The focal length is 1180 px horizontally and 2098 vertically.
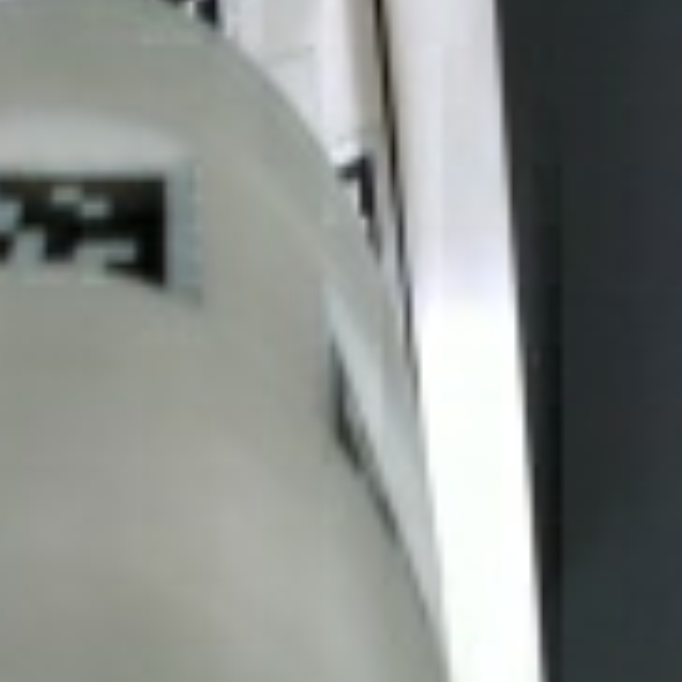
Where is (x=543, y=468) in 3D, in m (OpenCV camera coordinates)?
(0.049, 0.017, 0.286)

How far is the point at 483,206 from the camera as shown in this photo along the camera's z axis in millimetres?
246

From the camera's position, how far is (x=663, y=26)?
0.277 metres

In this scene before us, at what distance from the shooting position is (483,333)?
24.9 centimetres

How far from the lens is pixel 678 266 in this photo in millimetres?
283

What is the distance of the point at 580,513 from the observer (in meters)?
0.288

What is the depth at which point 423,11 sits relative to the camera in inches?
9.51

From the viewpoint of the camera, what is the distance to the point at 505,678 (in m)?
0.260

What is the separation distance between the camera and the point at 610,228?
281mm

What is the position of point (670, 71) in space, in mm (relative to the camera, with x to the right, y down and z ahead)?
(77, -35, 278)

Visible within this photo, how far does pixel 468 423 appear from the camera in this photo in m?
0.251

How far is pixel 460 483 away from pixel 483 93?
0.047 meters

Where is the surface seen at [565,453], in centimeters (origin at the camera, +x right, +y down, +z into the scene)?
(5.5, 1.5, 28.6)
